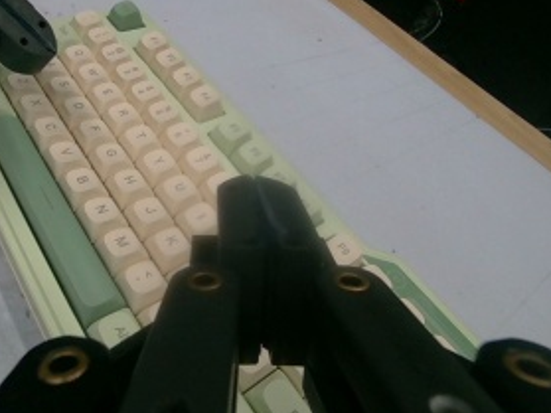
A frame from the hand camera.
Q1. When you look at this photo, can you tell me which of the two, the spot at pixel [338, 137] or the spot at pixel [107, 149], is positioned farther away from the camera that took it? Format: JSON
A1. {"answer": "spot at pixel [338, 137]"}

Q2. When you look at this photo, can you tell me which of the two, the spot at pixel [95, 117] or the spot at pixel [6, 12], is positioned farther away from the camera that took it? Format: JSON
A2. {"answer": "spot at pixel [95, 117]"}

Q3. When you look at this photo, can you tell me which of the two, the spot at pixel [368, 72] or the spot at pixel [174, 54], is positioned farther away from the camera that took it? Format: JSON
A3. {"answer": "spot at pixel [368, 72]"}

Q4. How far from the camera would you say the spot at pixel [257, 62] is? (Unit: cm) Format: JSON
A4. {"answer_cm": 35.2}

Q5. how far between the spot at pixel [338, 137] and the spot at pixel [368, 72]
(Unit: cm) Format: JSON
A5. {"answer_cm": 11.1}

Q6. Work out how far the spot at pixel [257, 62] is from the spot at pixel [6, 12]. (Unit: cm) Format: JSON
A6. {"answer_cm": 21.6}

